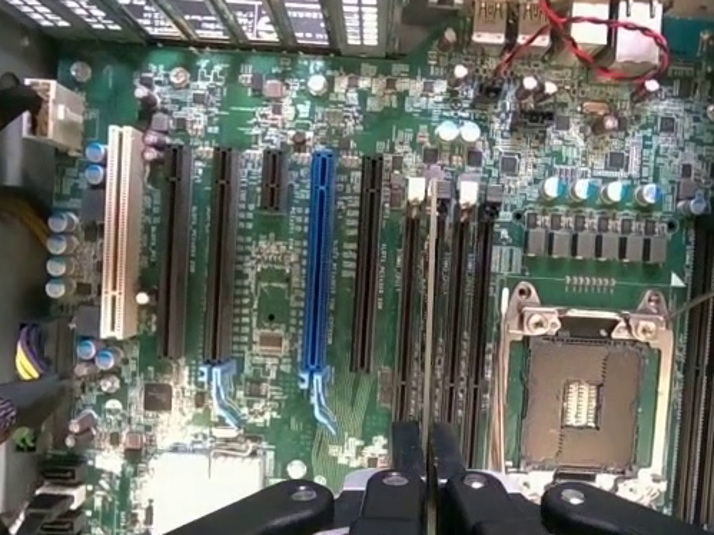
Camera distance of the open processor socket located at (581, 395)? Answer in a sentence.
The estimated depth of the open processor socket located at (581, 395) from the camera is 9.3 inches.
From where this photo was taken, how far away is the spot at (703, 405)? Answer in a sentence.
The spot at (703, 405) sits 9.3 inches from the camera.
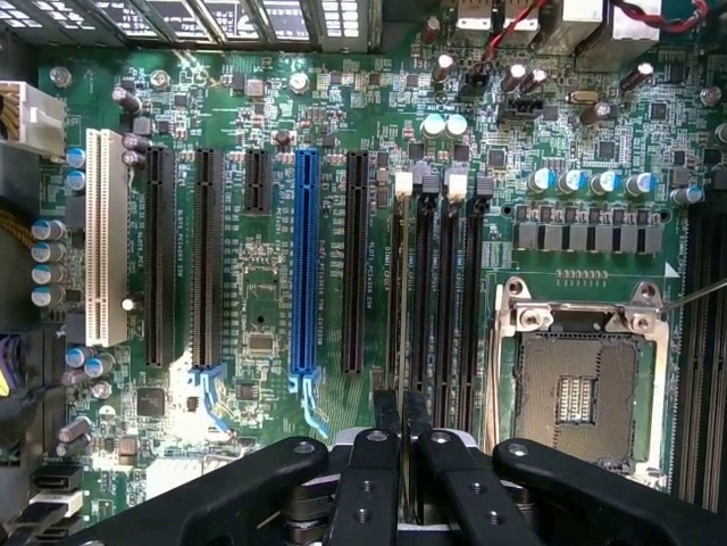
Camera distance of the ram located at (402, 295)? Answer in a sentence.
The estimated depth of the ram located at (402, 295) from the camera is 7.2 inches.
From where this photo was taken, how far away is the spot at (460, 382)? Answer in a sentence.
The spot at (460, 382) sits 7.3 inches from the camera.
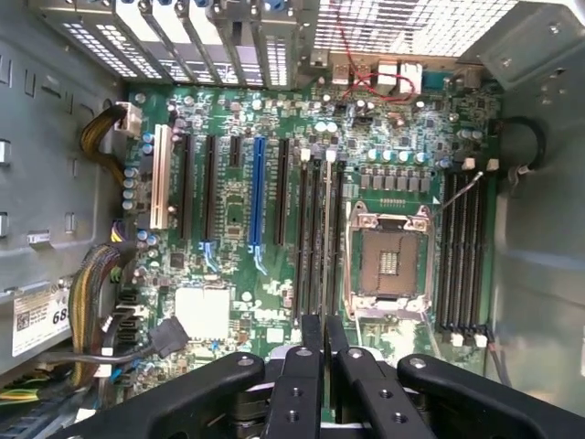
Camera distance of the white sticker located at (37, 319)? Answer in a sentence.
The estimated depth of the white sticker located at (37, 319) from the camera is 8.7 inches.
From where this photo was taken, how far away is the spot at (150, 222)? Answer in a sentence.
The spot at (150, 222) sits 11.6 inches from the camera.
